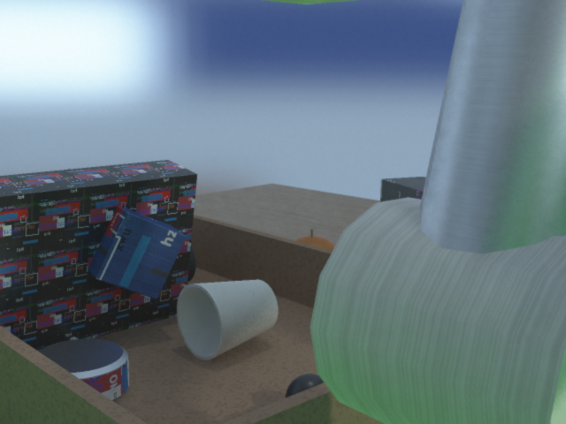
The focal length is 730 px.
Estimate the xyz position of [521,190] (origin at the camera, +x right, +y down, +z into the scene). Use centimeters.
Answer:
(9.2, -0.8, 28.3)

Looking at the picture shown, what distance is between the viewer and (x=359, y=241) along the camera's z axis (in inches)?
12.82

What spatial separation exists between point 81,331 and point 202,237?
0.295 meters

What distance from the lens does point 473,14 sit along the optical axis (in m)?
0.308

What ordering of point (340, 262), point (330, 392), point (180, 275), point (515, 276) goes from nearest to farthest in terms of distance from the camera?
1. point (515, 276)
2. point (340, 262)
3. point (330, 392)
4. point (180, 275)

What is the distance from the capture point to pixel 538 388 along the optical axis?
0.818 ft

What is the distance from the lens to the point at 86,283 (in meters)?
0.746

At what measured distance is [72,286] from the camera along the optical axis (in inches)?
29.01

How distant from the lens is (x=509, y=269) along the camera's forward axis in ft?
0.895

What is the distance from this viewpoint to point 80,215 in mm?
716

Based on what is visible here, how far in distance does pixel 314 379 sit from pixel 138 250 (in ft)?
0.804

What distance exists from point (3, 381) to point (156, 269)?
0.206 m

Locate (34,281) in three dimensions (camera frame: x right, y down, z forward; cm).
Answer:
(-23.8, 6.7, 70.6)

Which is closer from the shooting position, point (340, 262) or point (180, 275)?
point (340, 262)

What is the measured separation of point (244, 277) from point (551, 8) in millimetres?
721

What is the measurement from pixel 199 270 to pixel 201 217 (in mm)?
75

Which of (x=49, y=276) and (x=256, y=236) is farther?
(x=256, y=236)

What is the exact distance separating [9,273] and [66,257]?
0.057m

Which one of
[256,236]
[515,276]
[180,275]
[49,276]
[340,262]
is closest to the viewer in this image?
[515,276]

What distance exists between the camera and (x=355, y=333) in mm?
310

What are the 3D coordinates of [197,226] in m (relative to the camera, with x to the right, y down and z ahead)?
(-0.120, 0.021, 1.032)

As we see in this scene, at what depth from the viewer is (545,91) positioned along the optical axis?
0.282 metres
